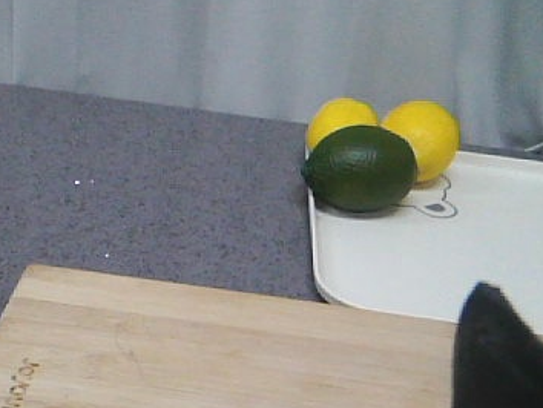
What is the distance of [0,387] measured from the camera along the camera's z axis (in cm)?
35.9

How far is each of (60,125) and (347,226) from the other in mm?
279

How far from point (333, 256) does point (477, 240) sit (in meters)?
0.126

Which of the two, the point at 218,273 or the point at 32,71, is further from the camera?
the point at 32,71

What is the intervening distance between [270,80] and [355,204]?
21.5cm

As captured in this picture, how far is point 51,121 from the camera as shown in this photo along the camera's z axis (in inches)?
26.58

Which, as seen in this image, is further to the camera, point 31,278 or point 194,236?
point 194,236

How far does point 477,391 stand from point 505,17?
0.667 meters

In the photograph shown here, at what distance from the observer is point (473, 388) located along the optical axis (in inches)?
3.96

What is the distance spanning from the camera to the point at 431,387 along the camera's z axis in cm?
41.3

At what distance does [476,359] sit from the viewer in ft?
0.330

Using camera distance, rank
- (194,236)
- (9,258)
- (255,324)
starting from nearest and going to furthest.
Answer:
(255,324), (9,258), (194,236)

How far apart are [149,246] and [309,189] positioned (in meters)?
0.167

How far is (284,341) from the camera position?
426 mm

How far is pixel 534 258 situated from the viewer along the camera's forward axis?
0.585m

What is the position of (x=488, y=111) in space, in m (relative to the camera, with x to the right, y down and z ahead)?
(0.211, -0.091, 0.759)

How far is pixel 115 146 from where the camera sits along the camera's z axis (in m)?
0.650

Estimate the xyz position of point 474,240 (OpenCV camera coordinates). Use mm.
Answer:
(155, 28, 596)

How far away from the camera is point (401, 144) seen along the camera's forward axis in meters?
0.583

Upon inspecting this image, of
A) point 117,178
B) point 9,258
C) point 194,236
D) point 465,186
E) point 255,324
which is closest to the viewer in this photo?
point 255,324

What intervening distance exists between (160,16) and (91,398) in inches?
17.28

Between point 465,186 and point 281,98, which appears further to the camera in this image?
point 281,98

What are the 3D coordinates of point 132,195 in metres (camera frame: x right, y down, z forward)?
(-0.108, -0.007, 0.579)
